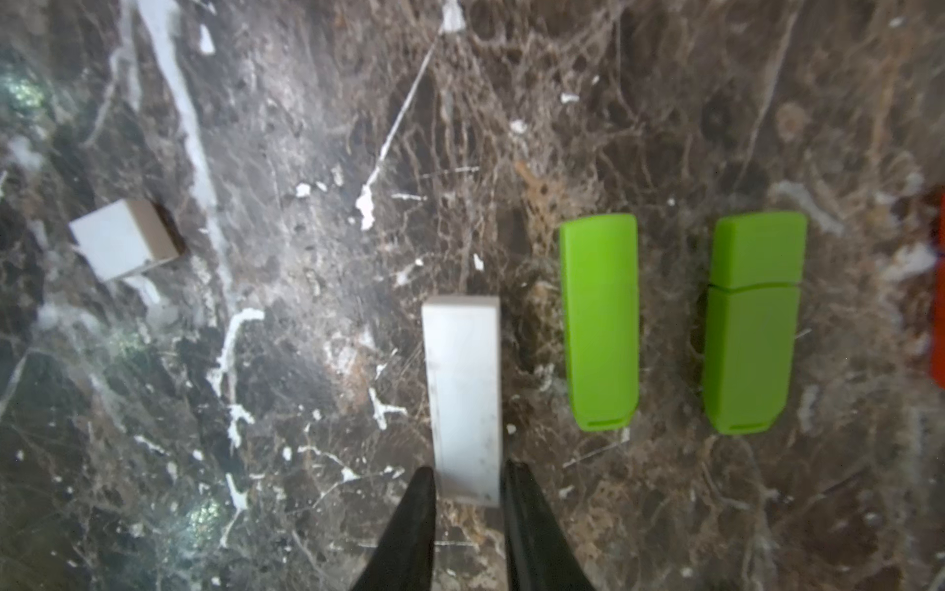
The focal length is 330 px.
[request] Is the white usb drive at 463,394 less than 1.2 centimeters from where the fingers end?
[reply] no
